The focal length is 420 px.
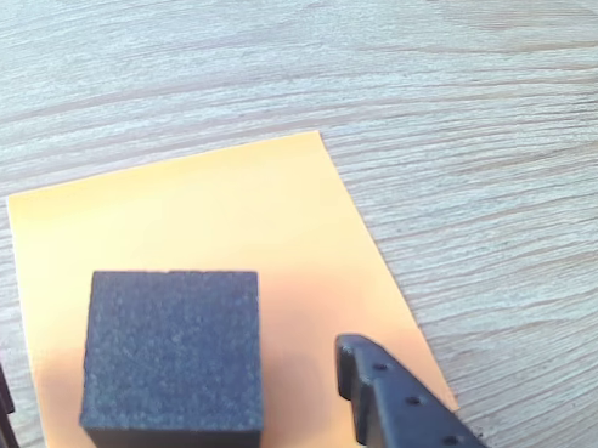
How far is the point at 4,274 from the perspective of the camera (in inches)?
6.59

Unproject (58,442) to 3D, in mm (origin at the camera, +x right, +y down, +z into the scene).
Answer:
(-81, 74, 140)

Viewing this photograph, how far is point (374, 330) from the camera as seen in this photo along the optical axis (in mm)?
169

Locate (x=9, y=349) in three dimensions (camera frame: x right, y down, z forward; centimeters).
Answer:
(-10.8, 4.7, 15.4)

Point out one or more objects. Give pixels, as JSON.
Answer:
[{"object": "orange paper square", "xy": [197, 214]}, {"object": "small dark block", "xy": [174, 364]}]

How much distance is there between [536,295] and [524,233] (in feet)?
0.096

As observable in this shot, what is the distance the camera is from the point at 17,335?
6.15 inches

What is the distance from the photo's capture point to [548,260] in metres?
0.189

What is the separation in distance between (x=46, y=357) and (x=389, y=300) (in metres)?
0.133

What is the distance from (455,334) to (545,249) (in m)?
0.061

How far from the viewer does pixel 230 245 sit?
181mm

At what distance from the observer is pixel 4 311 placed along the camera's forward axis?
16.1 cm

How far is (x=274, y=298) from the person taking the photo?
172 millimetres

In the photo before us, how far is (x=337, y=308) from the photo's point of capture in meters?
0.172

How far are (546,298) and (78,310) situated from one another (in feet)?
0.621
